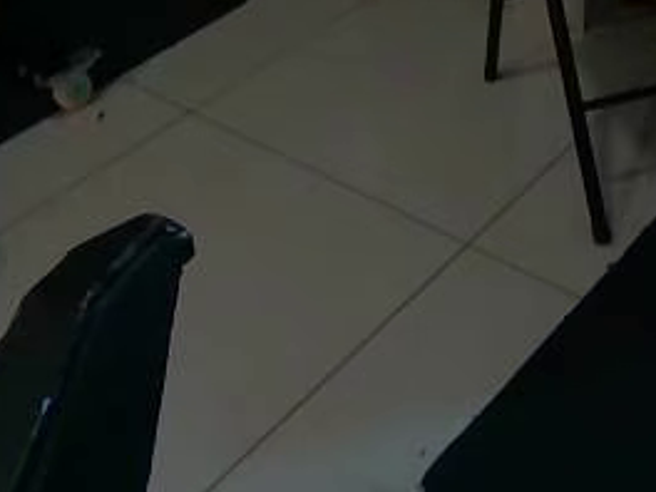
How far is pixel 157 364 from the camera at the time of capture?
0.10m

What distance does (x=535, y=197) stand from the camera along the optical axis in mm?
1349

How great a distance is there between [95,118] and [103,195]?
0.625 feet

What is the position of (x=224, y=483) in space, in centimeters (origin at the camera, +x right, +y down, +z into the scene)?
(-10.4, 24.2, 111.4)

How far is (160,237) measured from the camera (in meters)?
0.10

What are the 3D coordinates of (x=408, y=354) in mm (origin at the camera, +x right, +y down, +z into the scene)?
(94, 121, 1194)

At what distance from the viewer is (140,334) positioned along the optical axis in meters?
0.10

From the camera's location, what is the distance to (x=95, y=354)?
3.34 inches

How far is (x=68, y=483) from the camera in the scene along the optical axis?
80mm

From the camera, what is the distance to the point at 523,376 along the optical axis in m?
1.15

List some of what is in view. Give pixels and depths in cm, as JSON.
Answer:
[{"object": "small pale cup", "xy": [68, 85], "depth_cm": 159.0}]

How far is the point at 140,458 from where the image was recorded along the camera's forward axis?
0.321 ft
